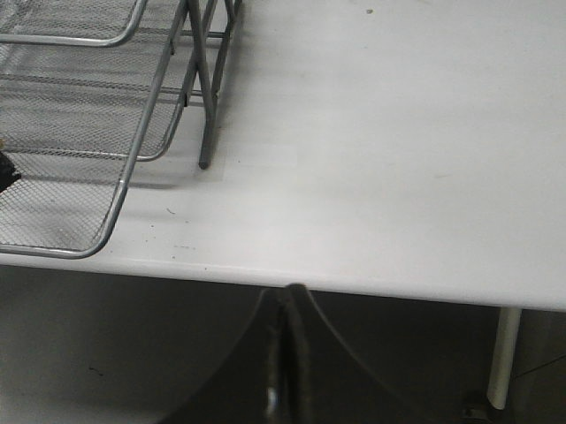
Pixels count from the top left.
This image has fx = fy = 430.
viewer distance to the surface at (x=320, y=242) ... 16.0 in.
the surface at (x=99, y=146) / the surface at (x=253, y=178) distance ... 6.6 in.
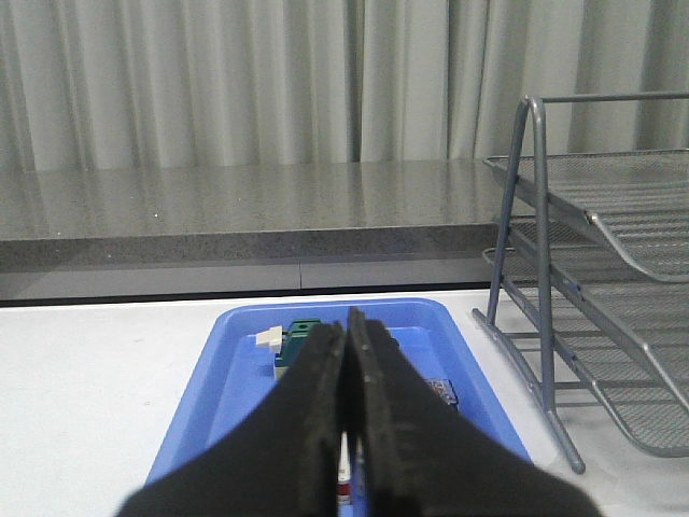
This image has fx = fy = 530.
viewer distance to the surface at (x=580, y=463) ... 15.3 in.
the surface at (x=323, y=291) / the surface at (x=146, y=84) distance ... 30.2 in.
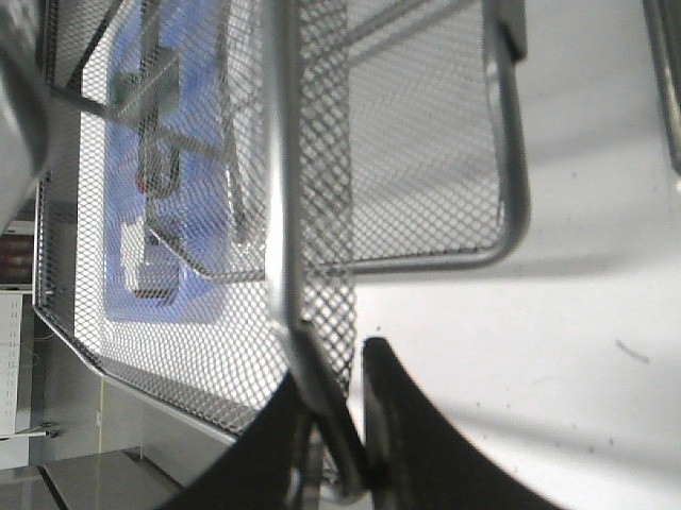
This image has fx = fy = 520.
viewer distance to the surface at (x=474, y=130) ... 7.9 in.
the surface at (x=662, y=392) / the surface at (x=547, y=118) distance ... 3.6 in.
